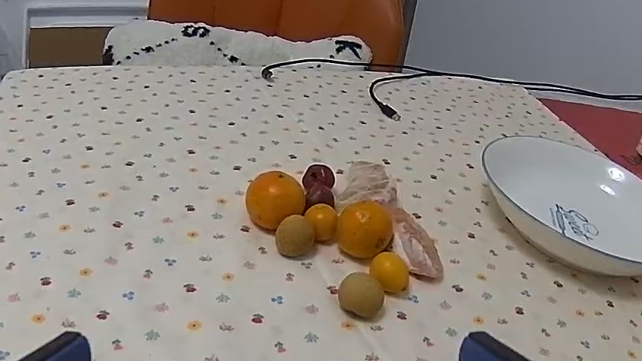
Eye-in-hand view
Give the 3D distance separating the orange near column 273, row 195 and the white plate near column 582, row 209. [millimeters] 308 millimeters
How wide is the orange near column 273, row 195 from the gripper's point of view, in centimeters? 4.1 centimeters
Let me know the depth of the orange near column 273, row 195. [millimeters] 382 millimeters
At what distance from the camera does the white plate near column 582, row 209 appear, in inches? 18.8 inches
